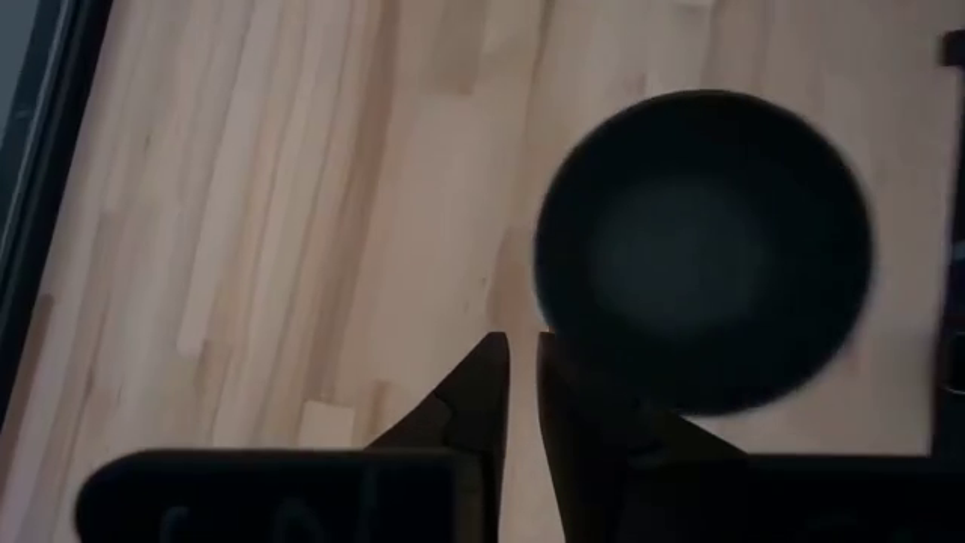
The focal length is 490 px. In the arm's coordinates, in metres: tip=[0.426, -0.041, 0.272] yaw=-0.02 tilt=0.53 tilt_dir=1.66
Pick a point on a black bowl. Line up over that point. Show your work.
Black bowl: pixel (701, 266)
Where the gripper would land: (524, 365)
Error right in the picture ≈ 0.092 m
Error up in the picture ≈ 0.050 m
Picture right, in the arm's axes = (cos(yaw), sin(yaw)) = (cos(-0.02), sin(-0.02)) = (1.000, -0.020)
Picture up, in the arm's axes = (-sin(yaw), cos(yaw)) = (0.020, 1.000)
Move = error right × picture right + error up × picture up = 0.092 × (1.000, -0.020) + 0.050 × (0.020, 1.000) = (0.093, 0.048) m
Target = tip + move = (0.426, -0.041) + (0.093, 0.048) = (0.519, 0.007) m
Length of the move = √(0.093² + 0.048²) = 0.105 m
Lined up before the move (within 0.02 m)? 0.105 ≥ 0.02, so no
